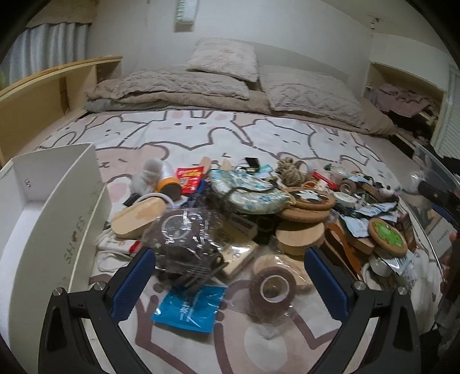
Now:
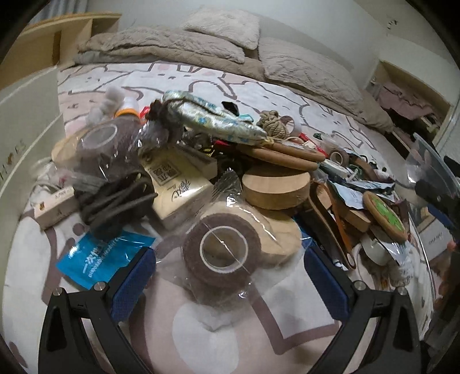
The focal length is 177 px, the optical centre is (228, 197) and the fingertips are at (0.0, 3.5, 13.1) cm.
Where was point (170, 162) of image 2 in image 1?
[224, 231]
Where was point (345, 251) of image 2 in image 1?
[354, 273]
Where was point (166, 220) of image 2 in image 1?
[230, 274]
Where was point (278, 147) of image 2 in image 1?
[299, 204]
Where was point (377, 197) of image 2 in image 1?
[380, 221]
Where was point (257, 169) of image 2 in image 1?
[285, 224]
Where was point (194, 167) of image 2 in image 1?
[242, 233]
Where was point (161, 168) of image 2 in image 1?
[218, 237]
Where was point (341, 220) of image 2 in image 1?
[351, 247]
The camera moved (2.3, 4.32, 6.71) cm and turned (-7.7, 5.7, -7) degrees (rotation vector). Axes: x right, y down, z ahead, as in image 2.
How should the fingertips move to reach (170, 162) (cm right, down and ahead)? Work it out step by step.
Match in image 1: (224, 231)
Lens distortion: small
Without the rotation = (224, 231) rotated by (7.7, -5.7, 7) degrees = (204, 205)
Shift in y = 205 - 162 = 43 px
Pixels from centre = 205 - 197 = 8 px
Depth = (focal length × move down - pixels from centre × move ahead) / shift = (177 × 4.32 - 8 × 6.71) / 43 = (764.64 - 53.68) / 43 = 710.96 / 43 = 16.5 cm
Right of the camera ≈ -5.6 cm
Down from the camera ≈ -3.5 cm
Offset = (right, down, depth) - fingertips = (-5.6, -3.5, 16.5) - (0.0, 3.5, 13.1) = (-5.6, -7.0, 3.4) cm
Between the fingers? no
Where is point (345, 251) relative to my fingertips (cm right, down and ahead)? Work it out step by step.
Match in image 1: (354, 273)
Lens distortion: too large to triangulate
Estimated depth ≈ 15.4 cm
Right of the camera ≈ 12.6 cm
Down from the camera ≈ 5.8 cm
Offset = (right, down, depth) - fingertips = (12.6, 5.8, 15.4) - (0.0, 3.5, 13.1) = (12.6, 2.3, 2.3) cm
Between the fingers? no
